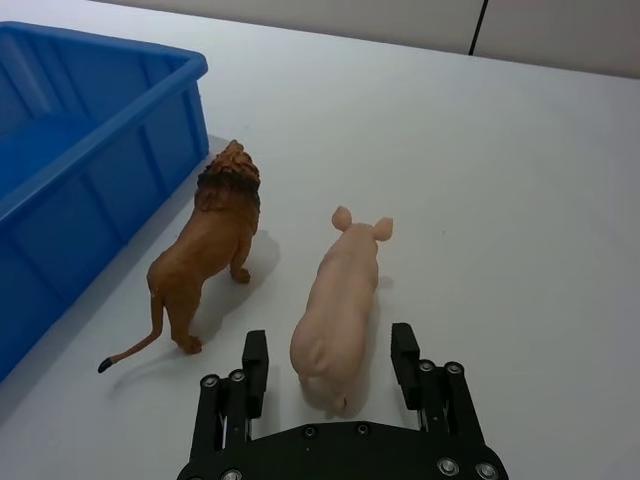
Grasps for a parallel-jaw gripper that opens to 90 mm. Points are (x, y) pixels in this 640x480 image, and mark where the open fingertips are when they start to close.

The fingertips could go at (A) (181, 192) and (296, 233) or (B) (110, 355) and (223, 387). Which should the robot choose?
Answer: A

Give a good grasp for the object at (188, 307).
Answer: [[166, 230], [267, 251]]

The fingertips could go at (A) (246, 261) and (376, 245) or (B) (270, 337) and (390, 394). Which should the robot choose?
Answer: B

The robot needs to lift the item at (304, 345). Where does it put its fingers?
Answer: [[293, 299], [391, 324]]

